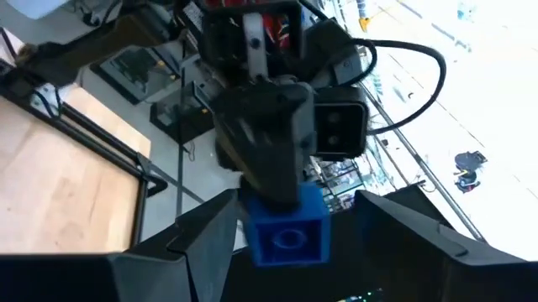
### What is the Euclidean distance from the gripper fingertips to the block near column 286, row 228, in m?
0.016m

